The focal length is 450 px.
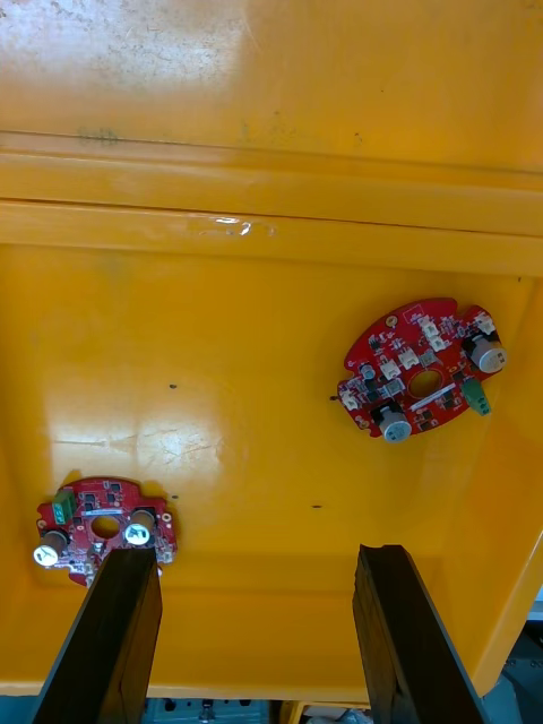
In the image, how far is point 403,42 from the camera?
18.8 centimetres

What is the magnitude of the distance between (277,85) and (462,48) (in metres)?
0.081

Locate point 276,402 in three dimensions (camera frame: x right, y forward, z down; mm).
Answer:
(9, 264, 30)

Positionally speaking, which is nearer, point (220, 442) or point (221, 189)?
point (221, 189)

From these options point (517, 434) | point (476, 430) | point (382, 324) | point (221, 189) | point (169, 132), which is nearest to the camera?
point (221, 189)

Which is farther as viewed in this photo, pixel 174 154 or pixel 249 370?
pixel 249 370

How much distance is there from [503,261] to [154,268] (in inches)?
6.24

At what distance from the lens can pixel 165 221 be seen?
15.6 centimetres

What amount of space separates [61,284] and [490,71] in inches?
8.91

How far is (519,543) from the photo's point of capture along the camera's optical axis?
0.242 m

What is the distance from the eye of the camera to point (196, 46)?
0.189 m

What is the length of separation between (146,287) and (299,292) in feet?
0.262

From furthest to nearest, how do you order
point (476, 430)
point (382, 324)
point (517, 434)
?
1. point (476, 430)
2. point (517, 434)
3. point (382, 324)

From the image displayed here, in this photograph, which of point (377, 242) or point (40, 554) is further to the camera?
point (40, 554)

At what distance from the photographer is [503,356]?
227 millimetres

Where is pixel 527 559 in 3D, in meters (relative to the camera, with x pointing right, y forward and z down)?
(0.143, 0.235, 0.112)

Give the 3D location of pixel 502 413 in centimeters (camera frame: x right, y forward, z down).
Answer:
(14.3, 26.1, 3.7)

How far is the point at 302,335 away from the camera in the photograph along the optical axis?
0.805 feet

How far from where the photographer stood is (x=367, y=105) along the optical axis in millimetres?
199

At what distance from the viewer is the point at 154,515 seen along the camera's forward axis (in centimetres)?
29.4

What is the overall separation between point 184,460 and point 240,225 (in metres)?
0.174

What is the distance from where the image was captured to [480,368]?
0.755 feet

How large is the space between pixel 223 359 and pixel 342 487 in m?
0.122
